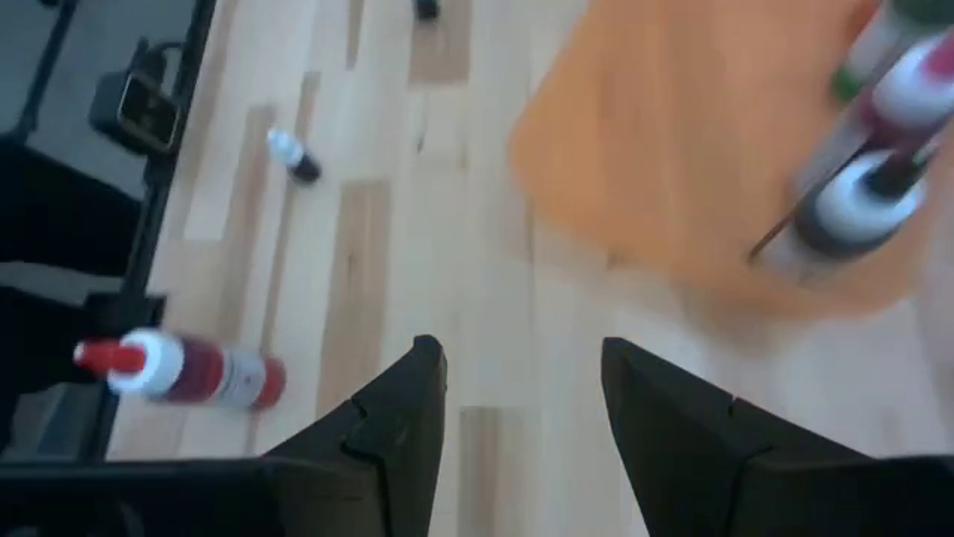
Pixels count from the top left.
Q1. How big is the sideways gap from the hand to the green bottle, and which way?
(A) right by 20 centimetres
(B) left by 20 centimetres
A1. (A)

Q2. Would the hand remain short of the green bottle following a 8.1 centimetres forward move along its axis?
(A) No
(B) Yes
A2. (B)

